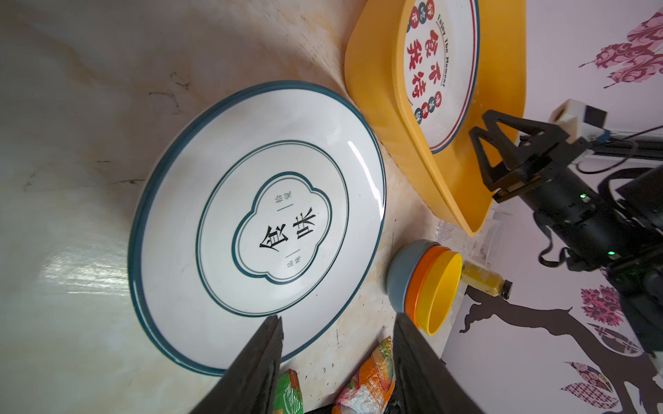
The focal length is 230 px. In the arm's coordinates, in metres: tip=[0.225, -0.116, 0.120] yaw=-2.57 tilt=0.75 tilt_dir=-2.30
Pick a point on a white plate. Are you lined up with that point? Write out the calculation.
White plate: pixel (256, 230)
Spot straight below the gripper: (239, 246)
Error right in the picture ~ 0.013 m
Error up in the picture ~ 0.008 m
Picture right, in the arm's axes = (cos(yaw), sin(yaw)) = (cos(-2.57), sin(-2.57)) = (-0.841, -0.541)
Picture up, in the arm's axes = (-sin(yaw), cos(yaw)) = (0.541, -0.841)
Move = error right * picture right + error up * picture up = 0.013 * (-0.841, -0.541) + 0.008 * (0.541, -0.841) = (-0.007, -0.014) m
New position = tip + move = (0.225, -0.116) + (-0.007, -0.014) = (0.218, -0.130) m
Distance to move = sqrt((-0.007)**2 + (-0.014)**2) = 0.016 m
Lined up (within 0.02 m)? 0.016 < 0.02, so yes
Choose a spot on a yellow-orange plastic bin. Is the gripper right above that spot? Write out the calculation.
Yellow-orange plastic bin: pixel (378, 79)
Spot straight below the gripper: (239, 246)
Error right in the picture ~ 0.099 m
Error up in the picture ~ 0.106 m
Picture right, in the arm's axes = (cos(yaw), sin(yaw)) = (cos(-2.57), sin(-2.57)) = (-0.841, -0.541)
Picture up, in the arm's axes = (-sin(yaw), cos(yaw)) = (0.541, -0.841)
Move = error right * picture right + error up * picture up = 0.099 * (-0.841, -0.541) + 0.106 * (0.541, -0.841) = (-0.026, -0.143) m
New position = tip + move = (0.225, -0.116) + (-0.026, -0.143) = (0.199, -0.259) m
Distance to move = sqrt((-0.026)**2 + (-0.143)**2) = 0.145 m
Lined up (within 0.02 m)? 0.145 >= 0.02, so no
